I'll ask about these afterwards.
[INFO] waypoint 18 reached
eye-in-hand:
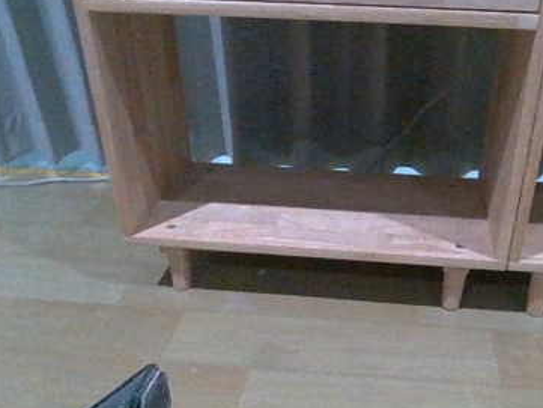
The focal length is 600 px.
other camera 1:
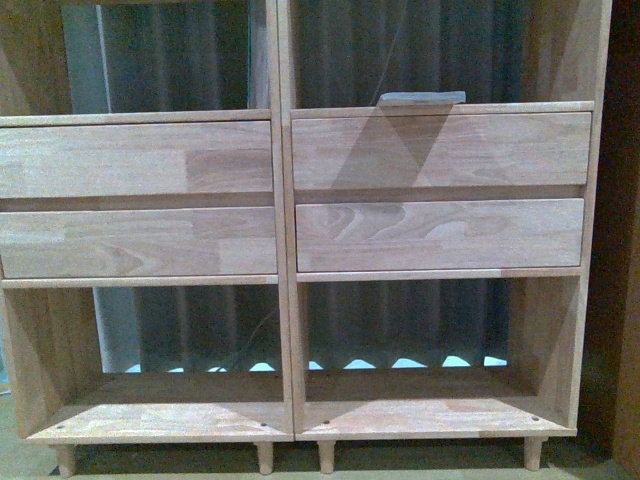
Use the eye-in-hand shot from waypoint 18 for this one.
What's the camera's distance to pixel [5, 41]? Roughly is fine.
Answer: 1289mm from the camera.
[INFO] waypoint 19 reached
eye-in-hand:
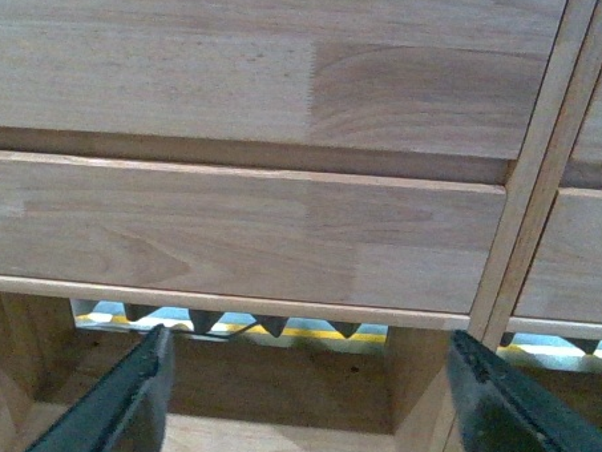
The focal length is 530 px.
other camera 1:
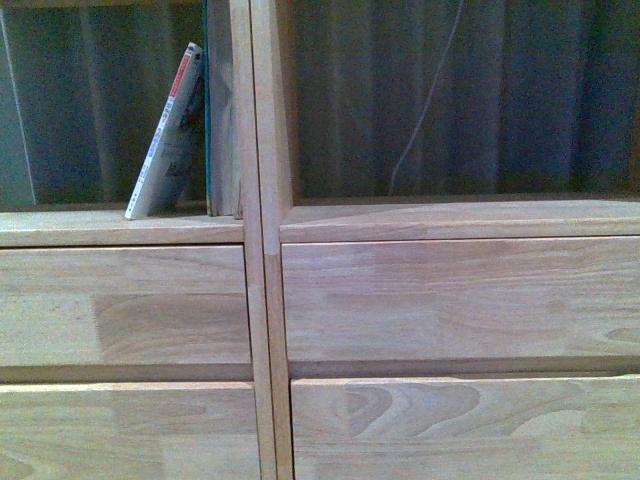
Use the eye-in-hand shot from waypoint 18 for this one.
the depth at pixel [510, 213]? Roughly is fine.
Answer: Its depth is about 845mm.
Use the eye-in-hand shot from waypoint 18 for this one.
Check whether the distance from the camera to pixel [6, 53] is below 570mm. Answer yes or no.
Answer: no
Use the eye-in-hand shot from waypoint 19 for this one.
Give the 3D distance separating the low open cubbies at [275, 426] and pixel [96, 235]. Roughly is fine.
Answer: Looks like 458mm.
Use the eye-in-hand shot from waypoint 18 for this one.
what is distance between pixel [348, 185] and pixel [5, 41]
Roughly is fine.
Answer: About 736mm apart.
